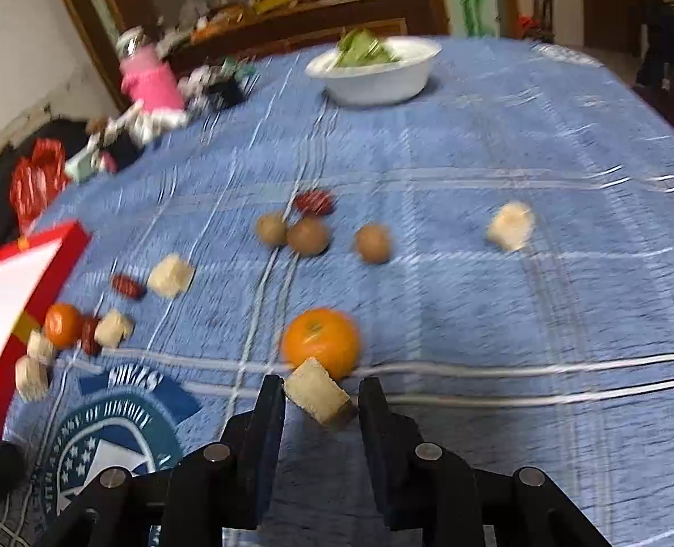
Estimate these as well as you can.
<question>Estimate the camera's range to point [480, 260]. No need to be exact. Reply in plain English.</question>
<answer>Estimated at 183 millimeters.</answer>
<question>I'm trying to tell which is farther from the camera, point [601, 274] or point [194, 267]. Reply in plain English.</question>
<answer>Point [194, 267] is further away.</answer>
<question>Given 100 millimeters, is point [517, 187] nearer the camera than that? (Y/N)</question>
<answer>N</answer>
<question>Now determine: point [420, 275] or point [462, 119], which is farther from the camera? Reply in plain English.</question>
<answer>The more distant is point [462, 119].</answer>
<question>Please tell me the depth of point [93, 165] as seen from the camera. No need to be exact. Reply in plain English.</question>
<answer>Roughly 444 millimeters from the viewpoint.</answer>
